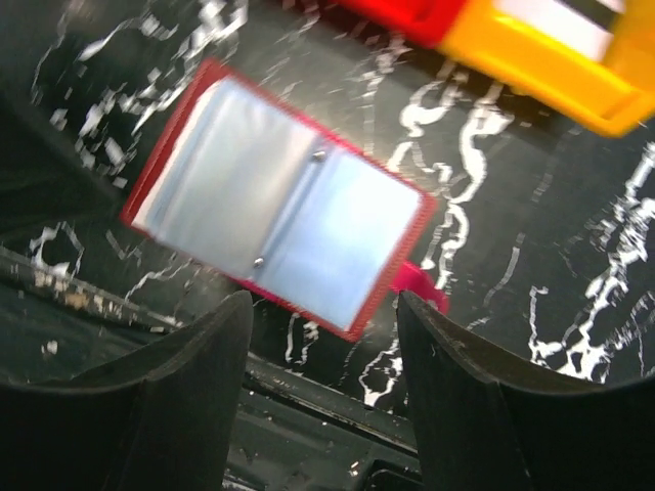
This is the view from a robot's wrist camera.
holder position in the image	(276,210)
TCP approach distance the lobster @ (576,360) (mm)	Not in frame.
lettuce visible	No.
